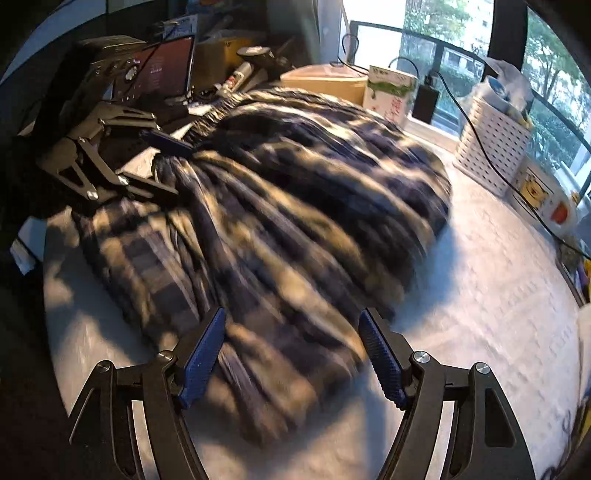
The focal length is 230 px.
Of the spot at (416, 376) and the spot at (200, 71), nearest the camera position is the spot at (416, 376).
Weighing the spot at (124, 178) against the spot at (277, 349) for camera distance, the nearer is the spot at (277, 349).
Measured from the camera, the spot at (281, 334) is 106 mm away.
The picture puts the spot at (467, 318) at a depth of 120 mm.
From where the picture was taken, the spot at (423, 194) is about 136 mm away.
